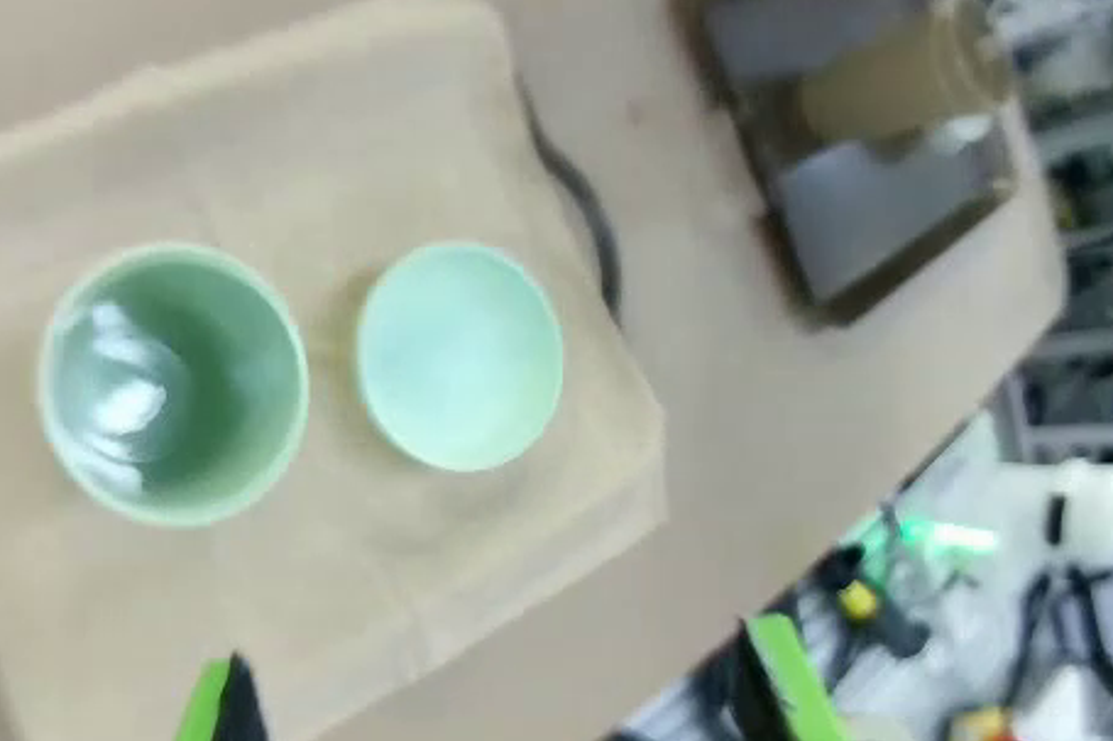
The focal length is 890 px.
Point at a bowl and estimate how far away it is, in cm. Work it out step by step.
Position in the image: (458, 331)
Edge pixels: (459, 243), (459, 470)
Size in the image = 470 - 243 = 227 px
Real size ~ 11.3 cm
Distance = focal length * real size / size in the image = 890 * 11.3 / 227 = 44.3 cm
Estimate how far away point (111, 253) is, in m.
0.42
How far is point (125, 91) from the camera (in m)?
0.42
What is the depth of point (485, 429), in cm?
45.1
